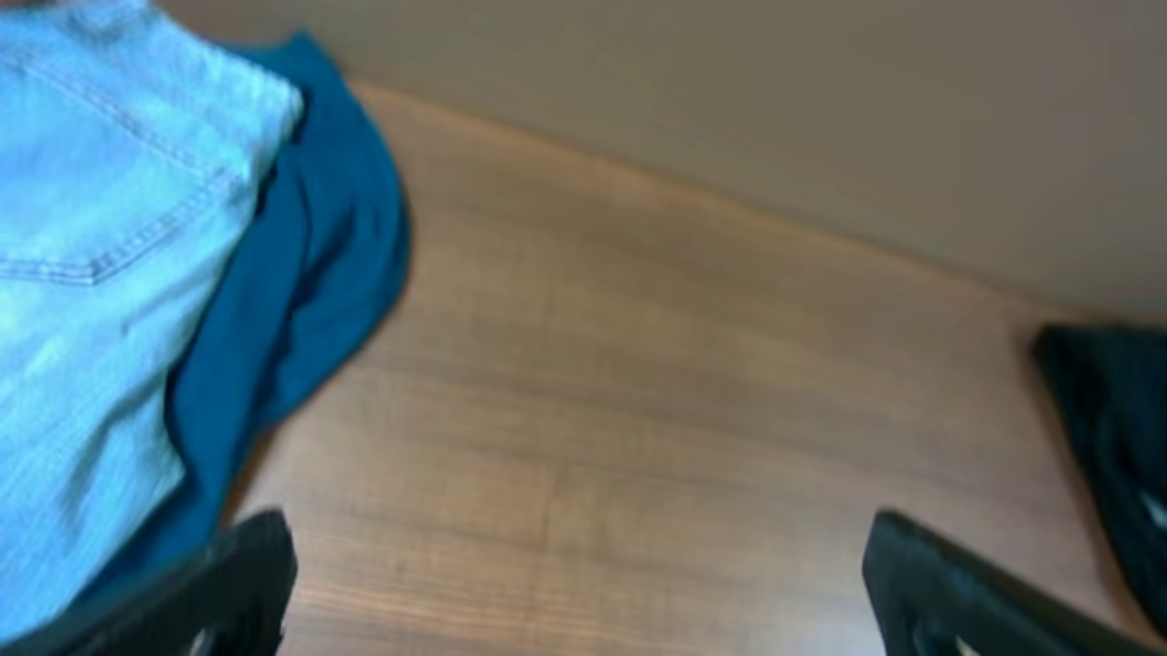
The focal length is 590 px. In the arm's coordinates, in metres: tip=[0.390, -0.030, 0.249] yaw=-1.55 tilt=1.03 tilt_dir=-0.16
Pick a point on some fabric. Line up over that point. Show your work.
Fabric: at (135, 152)
Where the gripper would land: (440, 641)
Gap right in the image: about -0.214 m
Gap up in the image: about 0.247 m
Image right, in the arm's axes = (cos(yaw), sin(yaw)) = (cos(-1.55), sin(-1.55)) = (0.021, -1.000)
Image up, in the arm's axes = (-sin(yaw), cos(yaw)) = (1.000, 0.021)
Move = gap right * image right + gap up * image up = -0.214 * (0.021, -1.000) + 0.247 * (1.000, 0.021) = (0.243, 0.219) m
Goal = tip + move = (0.390, -0.030) + (0.243, 0.219) = (0.633, 0.189) m
Length of the move = sqrt(0.243^2 + 0.219^2) = 0.327 m
Lined up to begin with (within 0.02 m)? 0.327 >= 0.02, so no
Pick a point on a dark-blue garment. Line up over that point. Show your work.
Dark-blue garment: at (310, 288)
Where the gripper would land: (440, 641)
Gap right in the image: about -0.105 m
Gap up in the image: about 0.188 m
Image right, in the arm's axes = (cos(yaw), sin(yaw)) = (cos(-1.55), sin(-1.55)) = (0.021, -1.000)
Image up, in the arm's axes = (-sin(yaw), cos(yaw)) = (1.000, 0.021)
Move = gap right * image right + gap up * image up = -0.105 * (0.021, -1.000) + 0.188 * (1.000, 0.021) = (0.186, 0.109) m
Goal = tip + move = (0.390, -0.030) + (0.186, 0.109) = (0.576, 0.079) m
Length of the move = sqrt(0.186^2 + 0.109^2) = 0.216 m
Lined up to begin with (within 0.02 m)? 0.216 >= 0.02, so no
